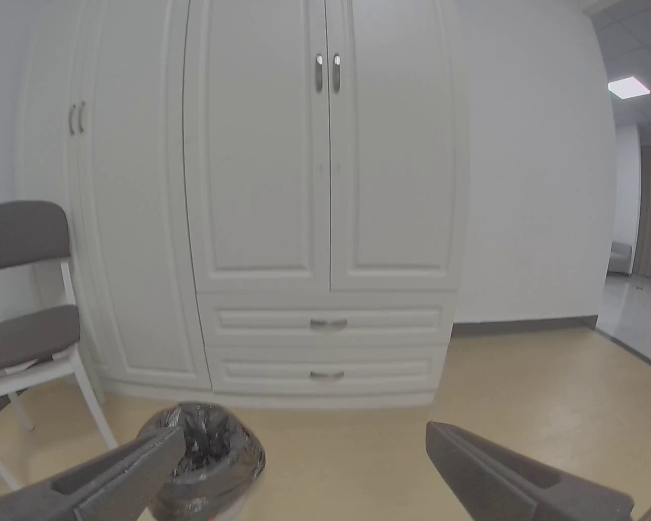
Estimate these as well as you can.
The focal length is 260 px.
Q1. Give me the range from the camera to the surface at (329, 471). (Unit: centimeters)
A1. 57.8

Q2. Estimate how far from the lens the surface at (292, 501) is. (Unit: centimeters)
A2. 47.8

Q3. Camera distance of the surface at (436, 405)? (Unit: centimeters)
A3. 85.2

